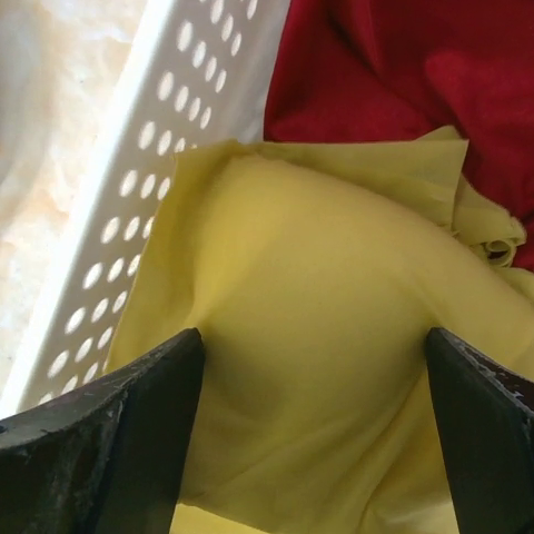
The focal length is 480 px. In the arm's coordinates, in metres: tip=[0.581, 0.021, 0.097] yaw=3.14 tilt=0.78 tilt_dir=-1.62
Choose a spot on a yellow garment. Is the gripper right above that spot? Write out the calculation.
Yellow garment: pixel (305, 261)
Spot straight below the gripper: (314, 336)
Offset right in the image ≈ -0.003 m
Offset up in the image ≈ 0.024 m
Image right, in the arm's axes = (cos(yaw), sin(yaw)) = (cos(3.14), sin(3.14)) = (-1.000, 0.002)
Image up, in the arm's axes = (-sin(yaw), cos(yaw)) = (-0.002, -1.000)
Move = offset right × image right + offset up × image up = -0.003 × (-1.000, 0.002) + 0.024 × (-0.002, -1.000) = (0.003, -0.024) m
Goal = tip + move = (0.581, 0.021) + (0.003, -0.024) = (0.584, -0.003) m
Distance to move = √(0.003² + (-0.024)²) = 0.024 m
Lined up (within 0.02 m)? 0.024 ≥ 0.02, so no
